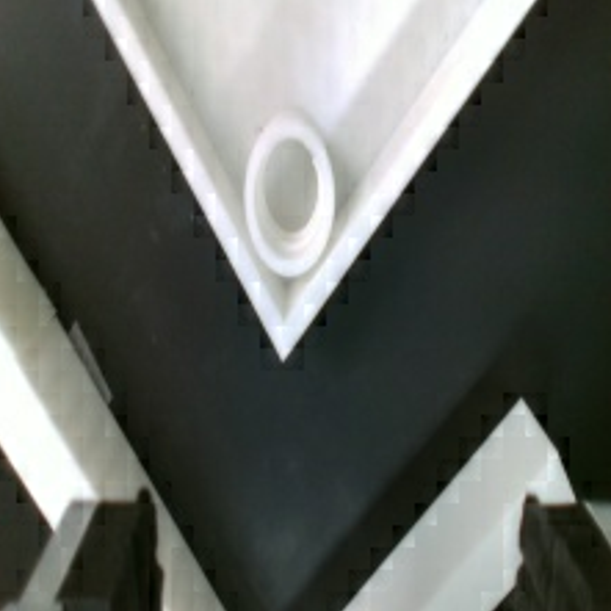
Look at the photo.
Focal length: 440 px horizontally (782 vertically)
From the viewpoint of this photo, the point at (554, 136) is 18.2cm away.
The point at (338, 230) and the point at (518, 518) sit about 10.0cm from each other.
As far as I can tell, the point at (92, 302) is 18.8cm from the camera.
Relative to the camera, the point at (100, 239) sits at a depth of 18.3cm.
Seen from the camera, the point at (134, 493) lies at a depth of 18.3cm.
